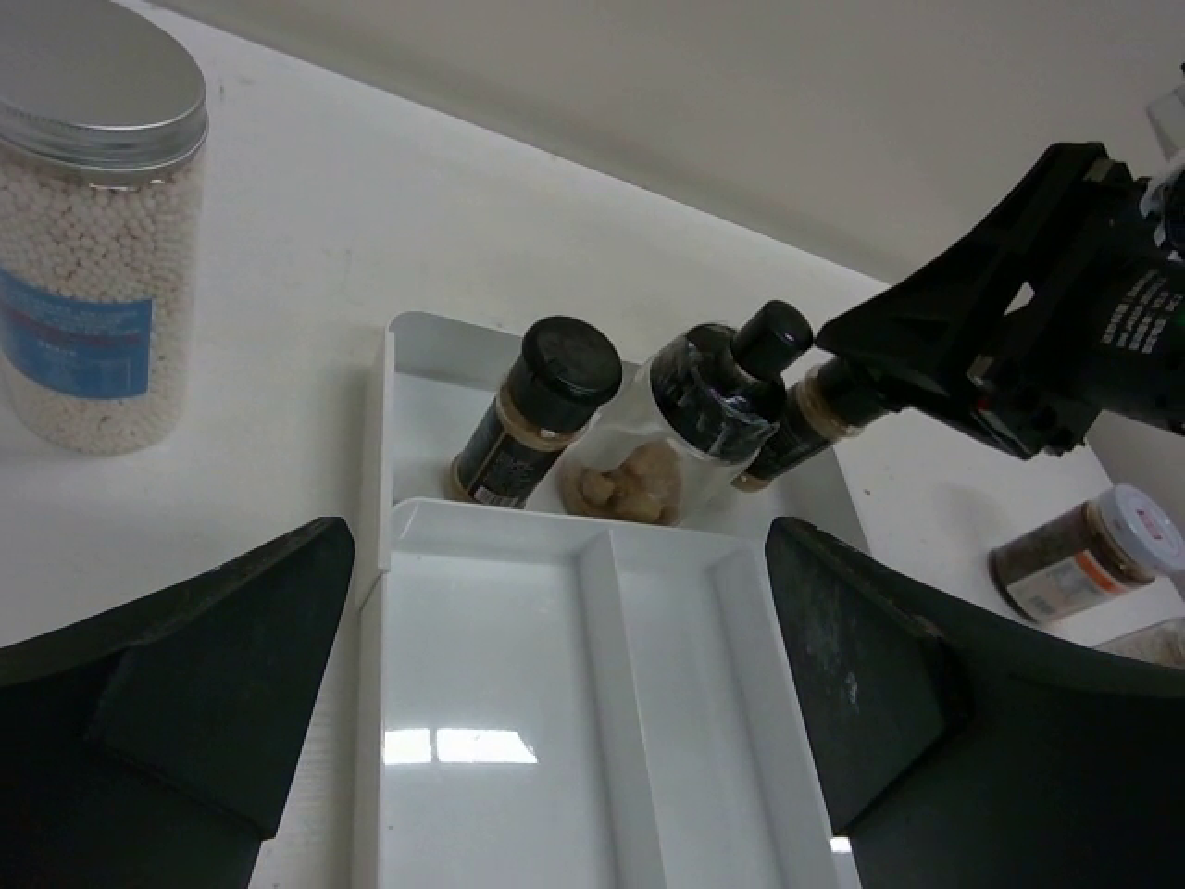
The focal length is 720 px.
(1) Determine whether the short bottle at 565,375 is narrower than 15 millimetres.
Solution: No
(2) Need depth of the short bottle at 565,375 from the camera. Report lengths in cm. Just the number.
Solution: 26.3
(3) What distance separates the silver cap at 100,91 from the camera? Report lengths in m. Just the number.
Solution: 0.182
